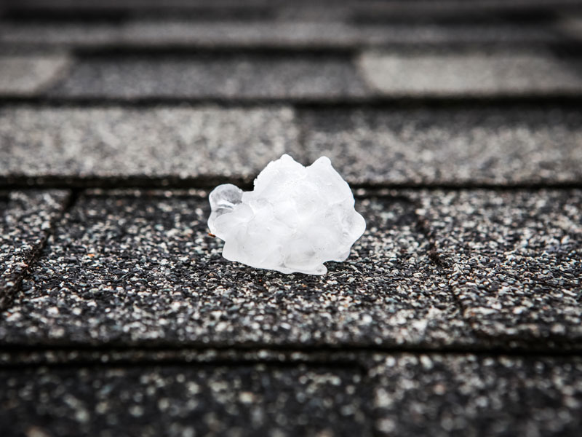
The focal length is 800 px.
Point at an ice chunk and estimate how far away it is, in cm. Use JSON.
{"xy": [288, 218], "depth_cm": 26.8}
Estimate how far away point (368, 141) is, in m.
0.356
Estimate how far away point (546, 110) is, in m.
0.391
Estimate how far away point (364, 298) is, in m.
0.262
